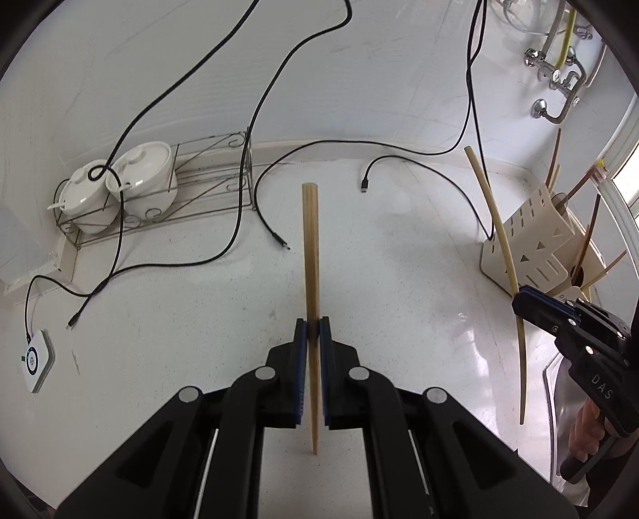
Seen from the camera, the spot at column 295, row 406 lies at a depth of 0.070 m.
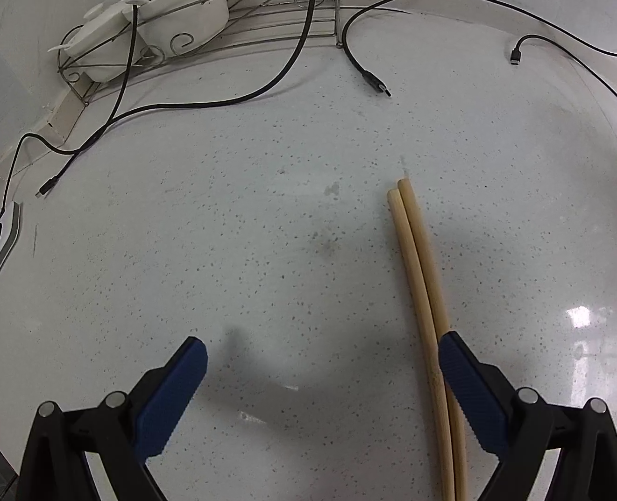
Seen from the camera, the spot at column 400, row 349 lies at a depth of 0.123 m.
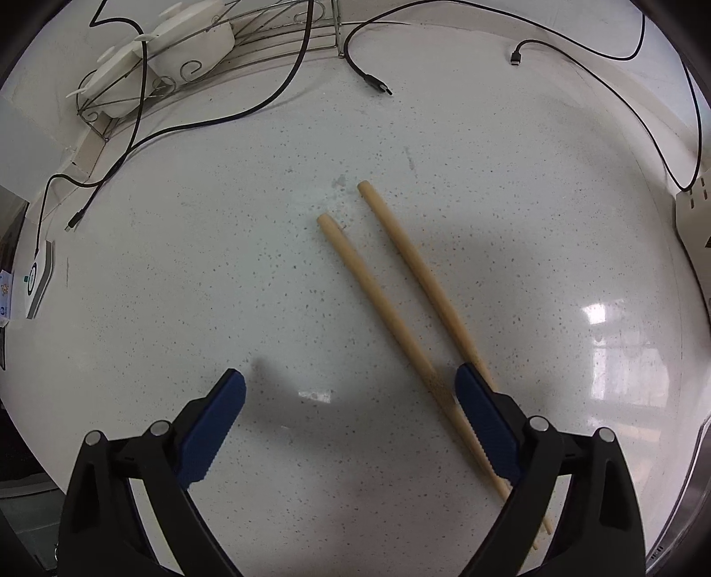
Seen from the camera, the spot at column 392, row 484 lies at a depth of 0.109 m.
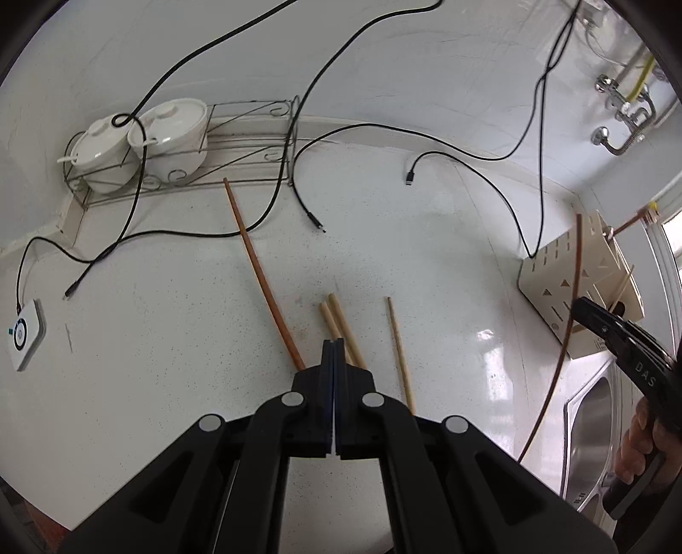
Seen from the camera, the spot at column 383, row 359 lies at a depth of 0.255 m.
